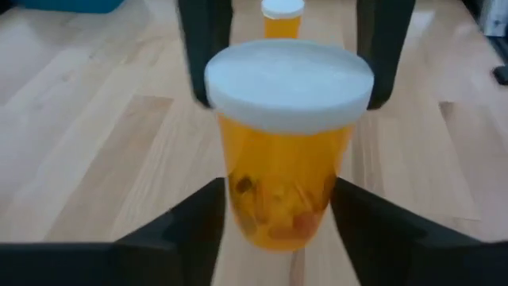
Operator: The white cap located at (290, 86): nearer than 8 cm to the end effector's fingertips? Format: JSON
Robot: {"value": true}
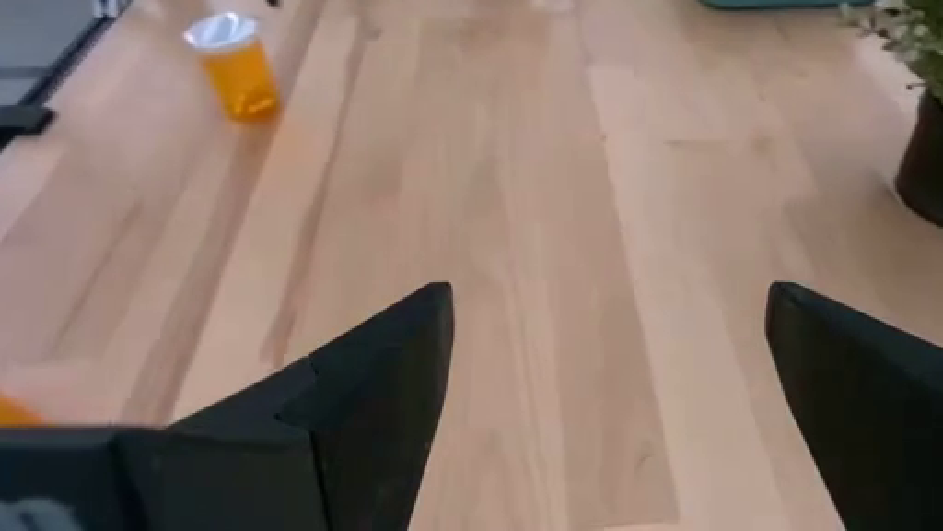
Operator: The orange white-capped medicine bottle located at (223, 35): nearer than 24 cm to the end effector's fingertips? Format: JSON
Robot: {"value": false}
